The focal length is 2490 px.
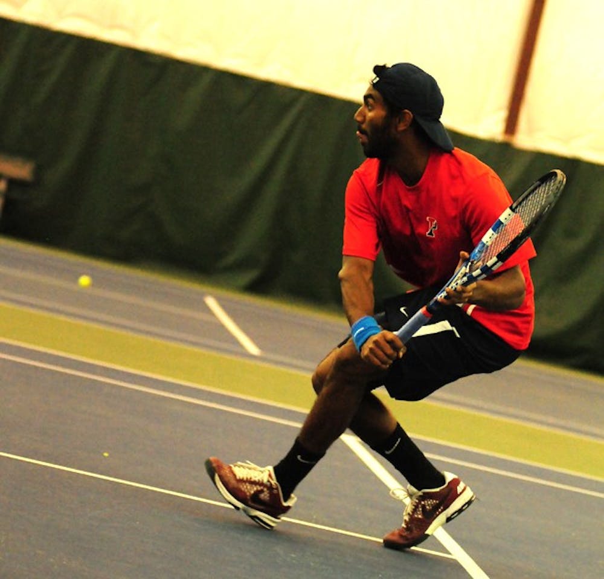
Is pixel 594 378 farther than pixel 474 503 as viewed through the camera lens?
Yes

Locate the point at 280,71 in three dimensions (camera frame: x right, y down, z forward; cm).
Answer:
(-18, -184, 2105)

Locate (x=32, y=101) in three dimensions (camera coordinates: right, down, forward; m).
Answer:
(-2.28, -1.59, 21.12)

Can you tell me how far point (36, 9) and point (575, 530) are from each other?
1303 cm

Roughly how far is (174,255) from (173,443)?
11991 millimetres

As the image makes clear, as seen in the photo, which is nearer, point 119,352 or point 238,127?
point 119,352

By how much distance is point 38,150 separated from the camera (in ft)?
69.4

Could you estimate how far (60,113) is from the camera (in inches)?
833

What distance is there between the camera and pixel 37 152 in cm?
2116

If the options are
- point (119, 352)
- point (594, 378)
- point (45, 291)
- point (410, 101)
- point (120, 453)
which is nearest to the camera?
point (410, 101)

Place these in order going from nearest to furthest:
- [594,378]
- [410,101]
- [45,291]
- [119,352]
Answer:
[410,101] → [119,352] → [45,291] → [594,378]

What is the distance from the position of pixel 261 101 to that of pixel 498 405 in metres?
6.92

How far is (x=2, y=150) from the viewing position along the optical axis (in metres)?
21.1

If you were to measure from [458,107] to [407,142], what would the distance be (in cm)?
1423

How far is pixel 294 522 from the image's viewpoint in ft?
25.0

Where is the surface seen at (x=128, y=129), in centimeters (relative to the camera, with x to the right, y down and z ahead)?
(-147, -136, 2108)

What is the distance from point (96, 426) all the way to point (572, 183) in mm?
12034

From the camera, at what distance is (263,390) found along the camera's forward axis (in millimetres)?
12375

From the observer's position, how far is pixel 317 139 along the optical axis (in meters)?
20.9

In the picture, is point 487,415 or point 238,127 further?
point 238,127

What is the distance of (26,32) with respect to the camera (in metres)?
21.0

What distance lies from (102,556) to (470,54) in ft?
50.6

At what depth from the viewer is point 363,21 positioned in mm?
21031
